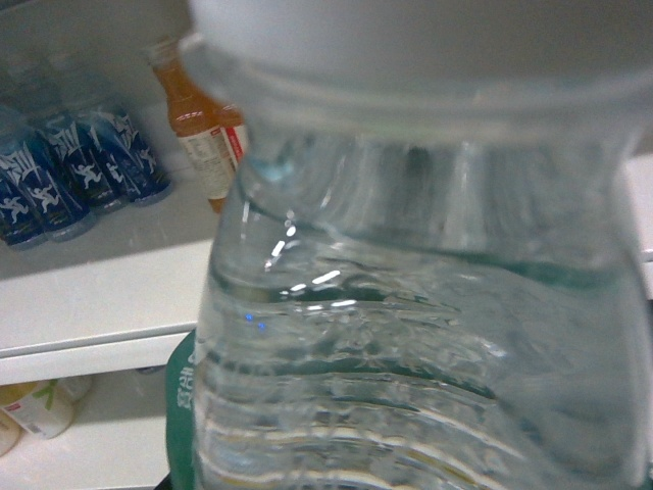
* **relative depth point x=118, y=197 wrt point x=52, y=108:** 8.2 cm
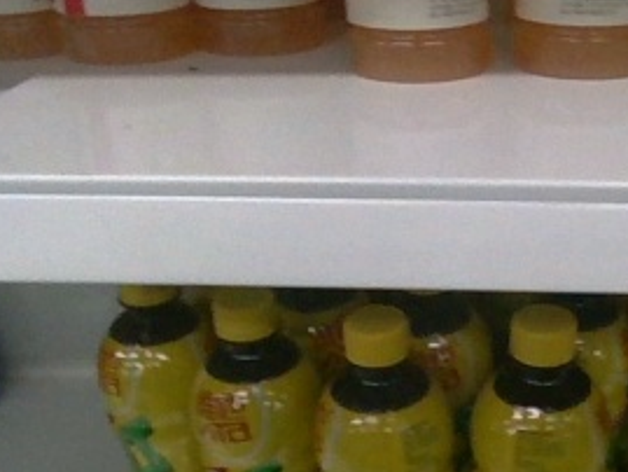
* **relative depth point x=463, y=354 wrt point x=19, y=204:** 14.8 cm
